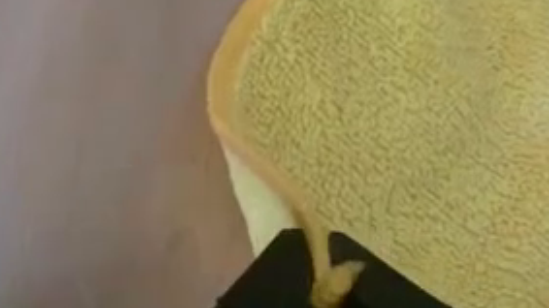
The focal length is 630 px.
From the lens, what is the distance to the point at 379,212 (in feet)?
0.48

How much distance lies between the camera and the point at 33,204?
0.357 ft

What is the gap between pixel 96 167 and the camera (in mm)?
117

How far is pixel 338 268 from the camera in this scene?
90mm

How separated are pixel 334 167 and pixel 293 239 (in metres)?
0.04

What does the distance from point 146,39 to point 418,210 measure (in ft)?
0.25

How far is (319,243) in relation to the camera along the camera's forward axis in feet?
0.33

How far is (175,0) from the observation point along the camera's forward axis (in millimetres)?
131

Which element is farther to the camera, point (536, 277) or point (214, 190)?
point (536, 277)

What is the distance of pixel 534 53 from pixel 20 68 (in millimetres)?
141

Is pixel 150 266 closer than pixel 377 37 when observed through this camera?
Yes

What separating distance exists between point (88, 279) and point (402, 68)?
90 mm

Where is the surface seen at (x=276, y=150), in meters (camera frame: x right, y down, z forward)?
(0.000, -0.001, 0.136)

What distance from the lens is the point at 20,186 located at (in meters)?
0.11

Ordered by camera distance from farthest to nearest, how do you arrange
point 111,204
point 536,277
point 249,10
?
1. point 536,277
2. point 249,10
3. point 111,204

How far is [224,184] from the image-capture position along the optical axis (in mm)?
130

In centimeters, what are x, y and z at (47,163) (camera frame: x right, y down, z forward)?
(-4.1, 0.2, 11.1)

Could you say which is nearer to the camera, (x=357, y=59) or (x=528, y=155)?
(x=357, y=59)

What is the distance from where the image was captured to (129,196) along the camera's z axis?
11.9 cm

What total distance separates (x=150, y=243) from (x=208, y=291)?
1.6 cm

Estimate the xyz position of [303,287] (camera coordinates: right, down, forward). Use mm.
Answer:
(4, 17, 82)

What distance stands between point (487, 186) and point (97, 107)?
0.10 meters

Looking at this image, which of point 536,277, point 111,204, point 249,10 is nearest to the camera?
point 111,204
